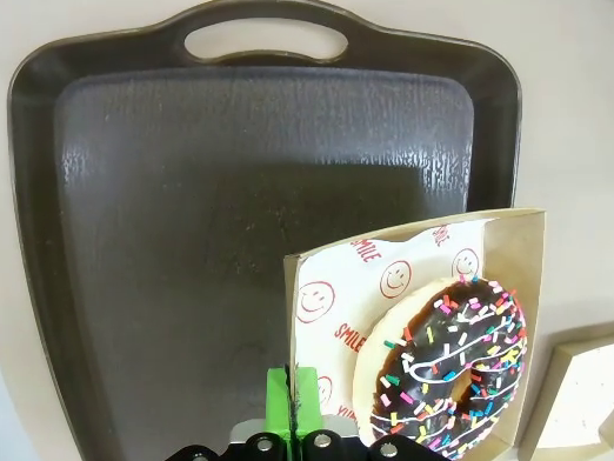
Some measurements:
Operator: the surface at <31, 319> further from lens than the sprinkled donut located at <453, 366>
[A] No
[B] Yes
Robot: B
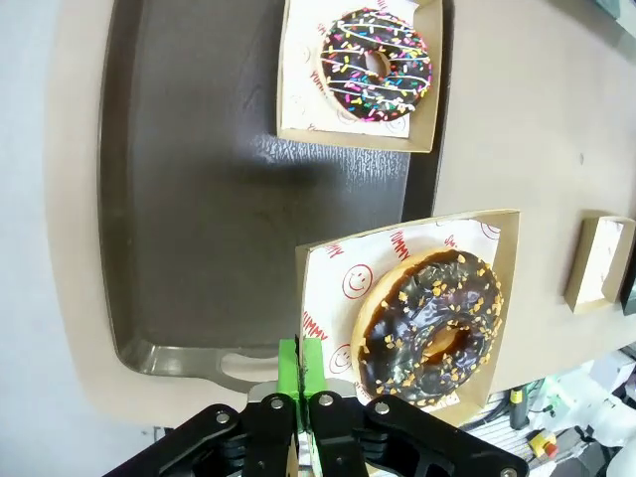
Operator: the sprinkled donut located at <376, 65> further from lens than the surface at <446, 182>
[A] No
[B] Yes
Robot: A
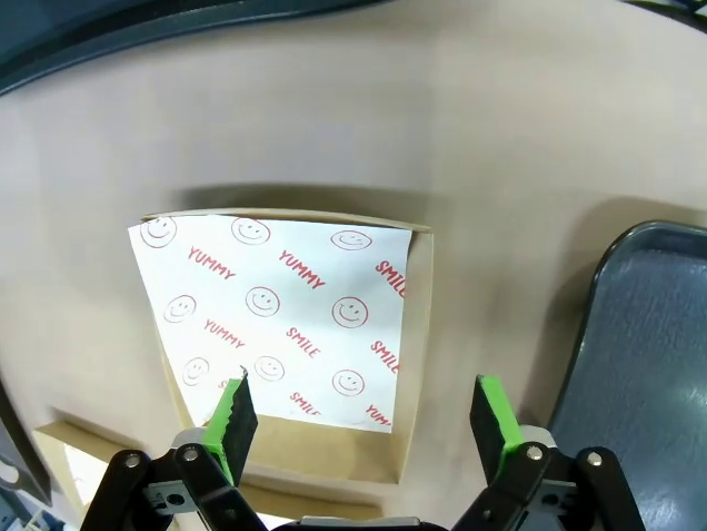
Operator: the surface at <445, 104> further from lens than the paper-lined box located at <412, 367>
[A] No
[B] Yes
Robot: A
